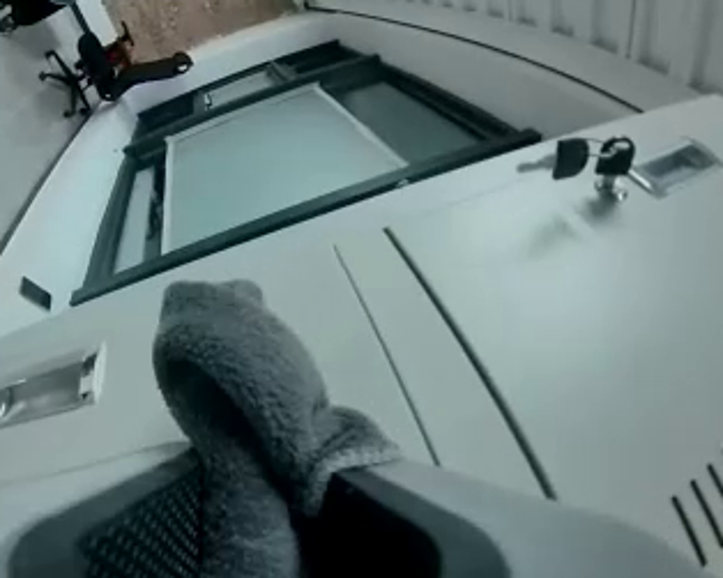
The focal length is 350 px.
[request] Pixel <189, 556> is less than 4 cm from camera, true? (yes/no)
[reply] no
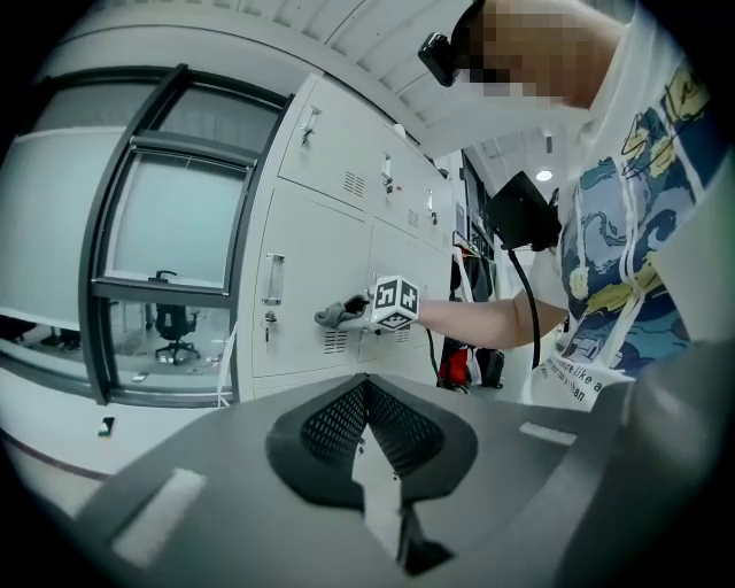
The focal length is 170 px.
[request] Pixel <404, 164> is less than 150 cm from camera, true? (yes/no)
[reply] yes
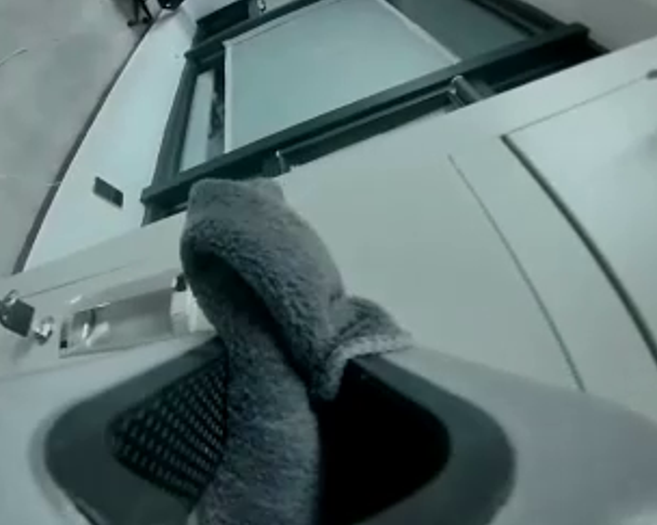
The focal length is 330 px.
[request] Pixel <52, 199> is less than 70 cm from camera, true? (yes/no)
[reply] no
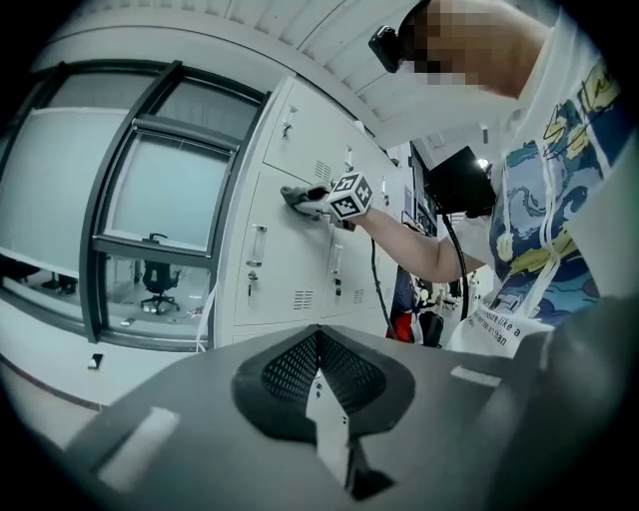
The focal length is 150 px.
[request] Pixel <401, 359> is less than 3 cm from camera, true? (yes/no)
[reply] no
